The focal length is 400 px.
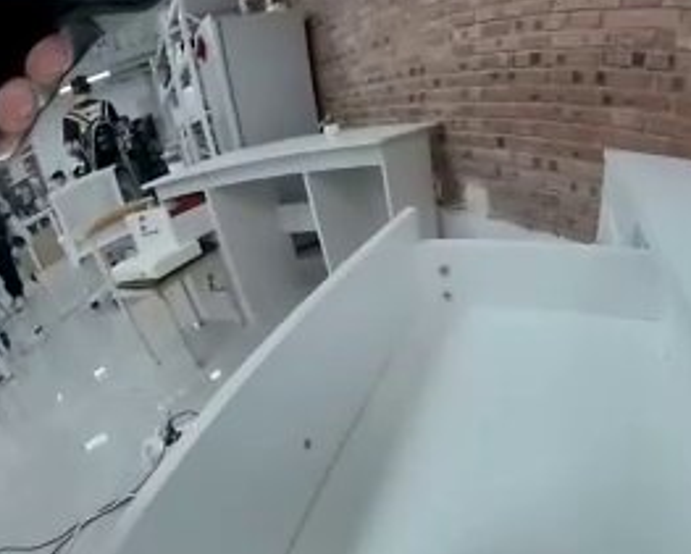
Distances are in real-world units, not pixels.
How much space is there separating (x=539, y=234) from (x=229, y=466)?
1.499 m

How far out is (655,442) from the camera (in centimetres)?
21.5

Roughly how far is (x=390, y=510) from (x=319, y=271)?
2233 millimetres

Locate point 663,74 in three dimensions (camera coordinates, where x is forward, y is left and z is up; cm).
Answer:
(88.6, -77.2, 63.3)

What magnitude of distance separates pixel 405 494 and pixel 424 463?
0.031 m

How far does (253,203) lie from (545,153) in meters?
1.319

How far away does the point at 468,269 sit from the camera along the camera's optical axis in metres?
0.450

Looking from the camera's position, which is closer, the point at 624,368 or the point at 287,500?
the point at 287,500

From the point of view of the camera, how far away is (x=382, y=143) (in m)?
1.417

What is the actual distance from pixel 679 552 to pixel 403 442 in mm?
217

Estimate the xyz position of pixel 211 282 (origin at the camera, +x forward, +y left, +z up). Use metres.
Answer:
(2.126, 0.659, -0.007)

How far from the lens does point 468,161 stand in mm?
1699

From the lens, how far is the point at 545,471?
0.741ft

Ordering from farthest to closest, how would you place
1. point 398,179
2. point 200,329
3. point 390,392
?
point 200,329 → point 398,179 → point 390,392

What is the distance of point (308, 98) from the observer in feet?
8.968

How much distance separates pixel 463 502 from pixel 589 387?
164mm

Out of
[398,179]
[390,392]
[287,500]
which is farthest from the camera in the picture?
[398,179]

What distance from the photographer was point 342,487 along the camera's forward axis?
0.269m

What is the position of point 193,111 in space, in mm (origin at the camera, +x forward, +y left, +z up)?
(3314, 1187, 1282)

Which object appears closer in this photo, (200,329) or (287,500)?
(287,500)

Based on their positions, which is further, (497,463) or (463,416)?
(463,416)

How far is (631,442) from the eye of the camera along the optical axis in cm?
22.3

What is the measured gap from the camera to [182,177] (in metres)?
1.882
